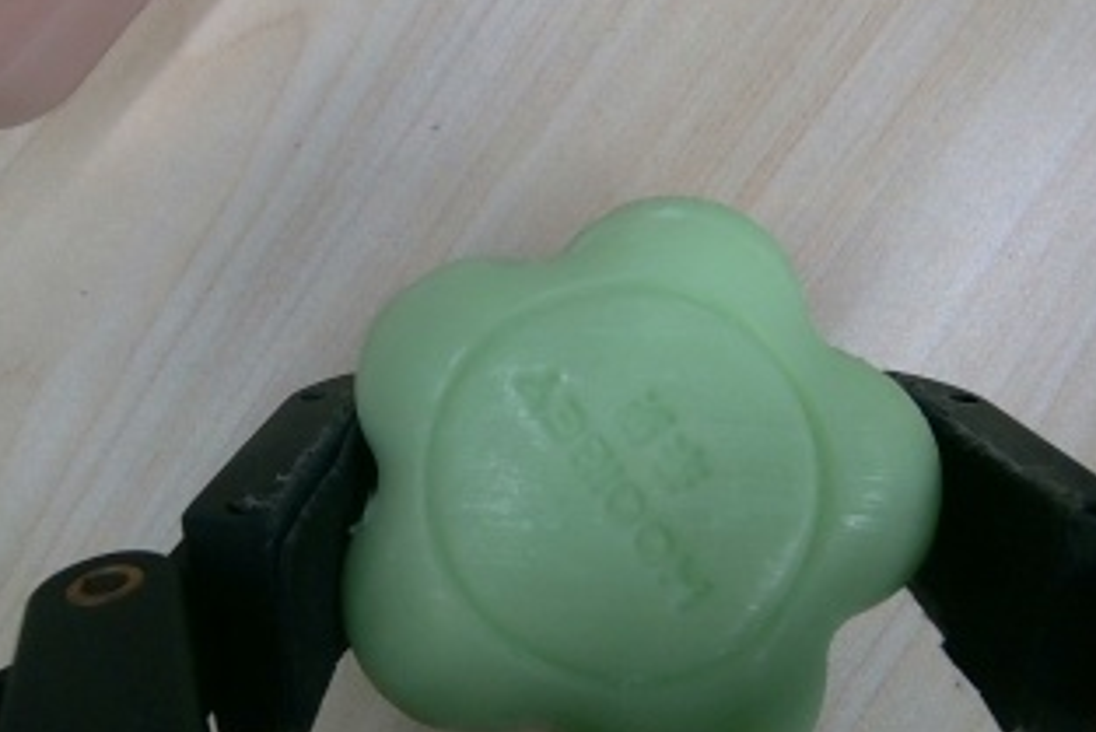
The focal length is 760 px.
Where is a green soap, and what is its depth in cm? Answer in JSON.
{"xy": [656, 502], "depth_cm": 7.0}
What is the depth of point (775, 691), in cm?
7.0
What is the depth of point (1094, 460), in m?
0.137
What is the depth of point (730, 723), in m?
0.070
